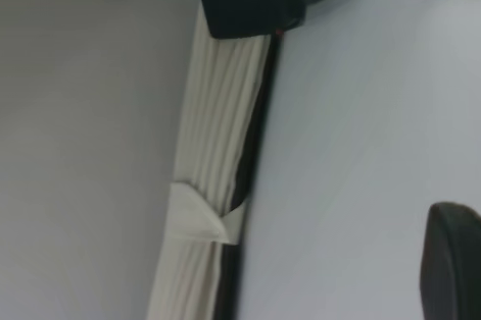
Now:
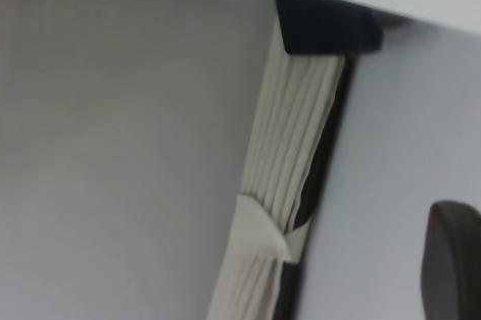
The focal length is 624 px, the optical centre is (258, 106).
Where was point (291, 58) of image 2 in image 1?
[216, 41]
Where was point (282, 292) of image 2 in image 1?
[222, 275]
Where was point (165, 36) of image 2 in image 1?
[87, 28]
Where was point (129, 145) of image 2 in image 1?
[55, 142]
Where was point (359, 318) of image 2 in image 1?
[299, 285]
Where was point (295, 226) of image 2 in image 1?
[232, 208]
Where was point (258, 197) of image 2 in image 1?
[192, 183]
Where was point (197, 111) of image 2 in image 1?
[125, 103]
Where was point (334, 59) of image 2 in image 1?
[259, 39]
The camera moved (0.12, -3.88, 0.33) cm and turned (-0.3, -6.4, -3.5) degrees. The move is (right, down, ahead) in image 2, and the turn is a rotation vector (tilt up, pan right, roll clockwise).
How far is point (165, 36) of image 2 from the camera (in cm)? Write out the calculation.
Same point in image 1: (87, 28)
Lens distortion: small
Without the rotation = (87, 28) rotated by (0.3, 6.4, 3.5) degrees = (165, 19)
Shift in y = 19 - 36 = -17 px
Pixels from centre = 19 - 106 = -87 px
Depth = (focal length × move down - pixels from centre × move ahead) / shift = (624 × (-3.88) - (-87) × 0.33) / (-17) = (-2421.12 - (-28.71)) / (-17) = -2392.41 / (-17) = 140.7 cm
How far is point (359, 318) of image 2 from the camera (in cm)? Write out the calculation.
Same point in image 1: (299, 285)
Lens distortion: small
Without the rotation = (299, 285) rotated by (0.3, 6.4, 3.5) degrees = (359, 288)
Shift in y = 288 - 318 = -30 px
Pixels from centre = 288 - 106 = 182 px
Depth = (focal length × move down - pixels from centre × move ahead) / shift = (624 × (-3.88) - 182 × 0.33) / (-30) = (-2421.12 - 60.06) / (-30) = -2481.18 / (-30) = 82.7 cm
